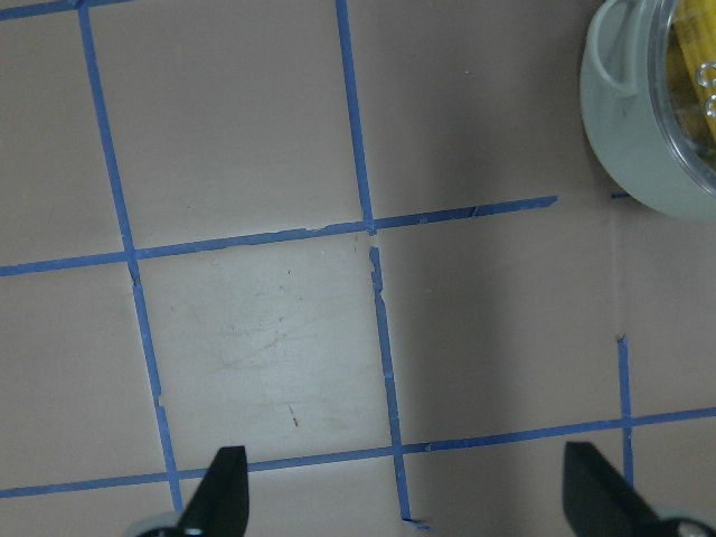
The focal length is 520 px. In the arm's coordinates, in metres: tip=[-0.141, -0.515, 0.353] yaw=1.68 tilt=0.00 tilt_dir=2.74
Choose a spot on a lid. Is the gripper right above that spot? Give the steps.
Lid: pixel (682, 55)
Spot straight below the gripper: (375, 288)
Error right in the image ≈ 0.248 m
Error up in the image ≈ 0.197 m
Image right, in the arm's axes = (cos(yaw), sin(yaw)) = (cos(1.68), sin(1.68)) = (-0.109, 0.994)
Image up, in the arm's axes = (-sin(yaw), cos(yaw)) = (-0.994, -0.109)
Move = error right × image right + error up × image up = 0.248 × (-0.109, 0.994) + 0.197 × (-0.994, -0.109) = (-0.223, 0.225) m
Goal = tip + move = (-0.141, -0.515) + (-0.223, 0.225) = (-0.364, -0.290) m
Length of the move = √((-0.223)² + 0.225²) = 0.317 m
Lined up (within 0.02 m)? 0.317 ≥ 0.02, so no
